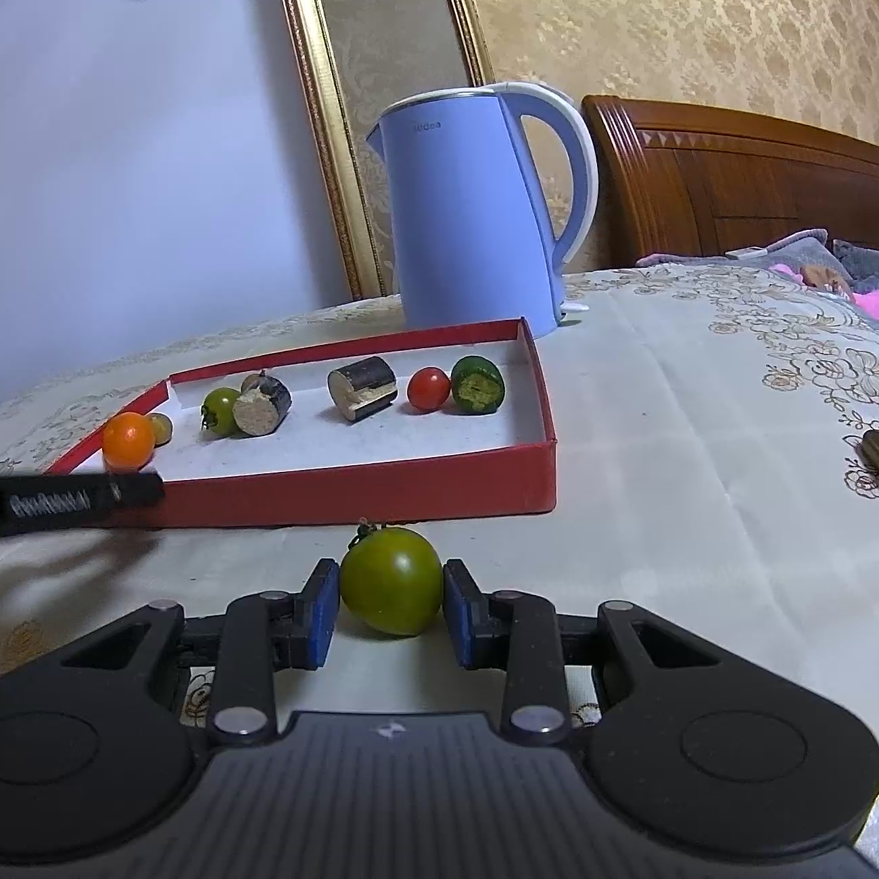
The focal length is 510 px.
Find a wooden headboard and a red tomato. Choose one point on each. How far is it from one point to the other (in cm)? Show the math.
Wooden headboard: at (767, 183), depth ≈ 93.0 cm
Red tomato: at (429, 389), depth ≈ 30.9 cm
Difference across the image ≈ 120.3 cm
Depth difference = 93.0 − 30.9 = 62.1 cm
Distance = √(difference across the image² + depth difference²) = √(120.3² + 62.1²) = 135.4 cm
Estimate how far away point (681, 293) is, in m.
0.474
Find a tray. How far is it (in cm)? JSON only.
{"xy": [368, 497], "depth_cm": 21.9}
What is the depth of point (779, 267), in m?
0.670
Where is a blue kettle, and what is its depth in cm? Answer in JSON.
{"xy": [480, 217], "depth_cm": 38.1}
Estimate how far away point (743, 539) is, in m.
0.161
